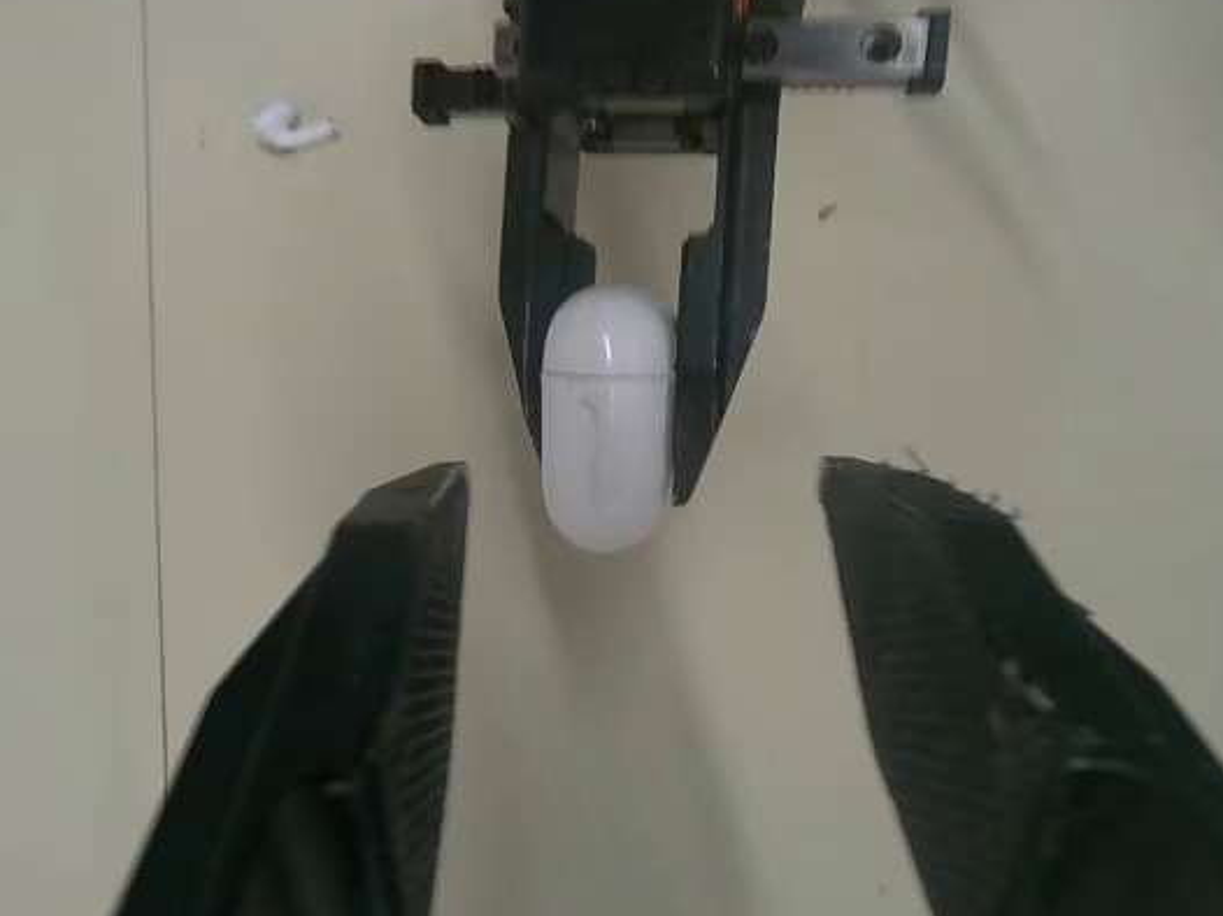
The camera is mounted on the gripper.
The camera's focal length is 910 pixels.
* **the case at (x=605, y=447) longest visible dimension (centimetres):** 4.5
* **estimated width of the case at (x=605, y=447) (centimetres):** 2.2
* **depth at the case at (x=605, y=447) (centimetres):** 15.0
